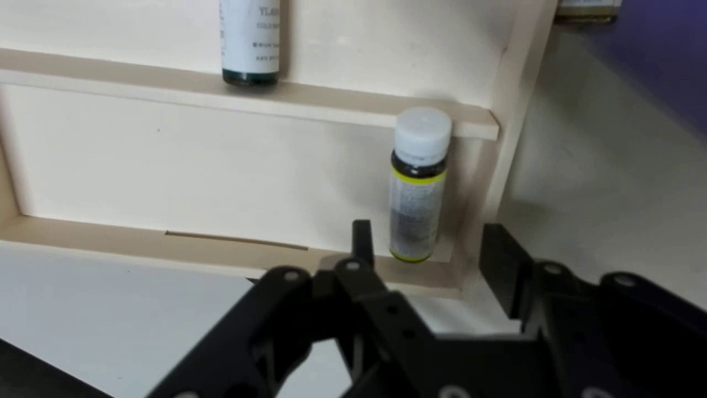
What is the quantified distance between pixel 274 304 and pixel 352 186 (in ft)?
0.374

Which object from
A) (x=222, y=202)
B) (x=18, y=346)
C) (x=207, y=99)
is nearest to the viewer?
(x=207, y=99)

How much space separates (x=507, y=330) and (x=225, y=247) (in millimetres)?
177

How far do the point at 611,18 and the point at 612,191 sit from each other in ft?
0.296

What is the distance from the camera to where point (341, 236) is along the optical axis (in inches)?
8.82

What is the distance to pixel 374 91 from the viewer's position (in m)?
0.190

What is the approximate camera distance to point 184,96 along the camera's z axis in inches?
6.80

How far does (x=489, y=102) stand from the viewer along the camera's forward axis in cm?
19.1

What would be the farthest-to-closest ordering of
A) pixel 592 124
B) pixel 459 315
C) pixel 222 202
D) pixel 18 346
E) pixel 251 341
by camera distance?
pixel 18 346 > pixel 459 315 > pixel 222 202 > pixel 592 124 > pixel 251 341

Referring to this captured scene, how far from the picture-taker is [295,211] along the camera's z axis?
0.718 feet

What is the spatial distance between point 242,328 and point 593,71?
0.183m

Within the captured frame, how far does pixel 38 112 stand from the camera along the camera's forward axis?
20.1 cm

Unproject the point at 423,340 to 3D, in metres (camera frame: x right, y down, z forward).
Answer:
(0.015, 0.030, 0.086)

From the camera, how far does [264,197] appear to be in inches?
8.51

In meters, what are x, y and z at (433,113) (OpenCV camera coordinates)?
(0.032, -0.036, 0.166)

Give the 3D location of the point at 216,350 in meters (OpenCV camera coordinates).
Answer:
(-0.030, 0.033, 0.088)

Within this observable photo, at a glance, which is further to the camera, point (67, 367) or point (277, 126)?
point (67, 367)

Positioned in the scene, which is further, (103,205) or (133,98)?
(103,205)

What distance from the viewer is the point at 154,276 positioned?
245mm

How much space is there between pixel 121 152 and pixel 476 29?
183 mm

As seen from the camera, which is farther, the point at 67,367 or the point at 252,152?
the point at 67,367

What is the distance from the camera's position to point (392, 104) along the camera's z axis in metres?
0.183

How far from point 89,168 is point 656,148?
287mm
